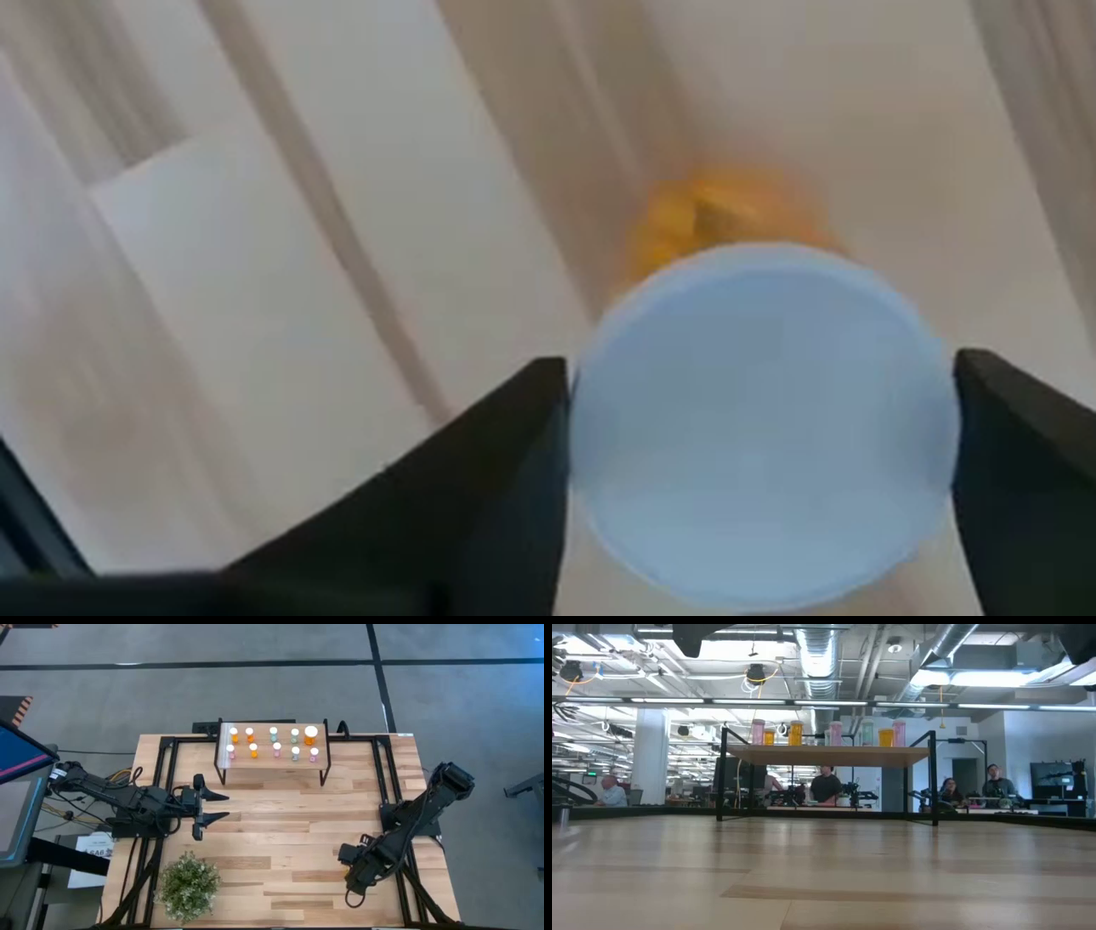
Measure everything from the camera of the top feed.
From the camera's viewpoint, the closer of the spot at (x=265, y=341) and the spot at (x=593, y=353) is the spot at (x=593, y=353).
Subtracting the depth of the spot at (x=196, y=40) from that of the spot at (x=40, y=341) gives 1.3 inches.
The camera sees the orange bottle at (x=750, y=405) at a depth of 3.9 inches.
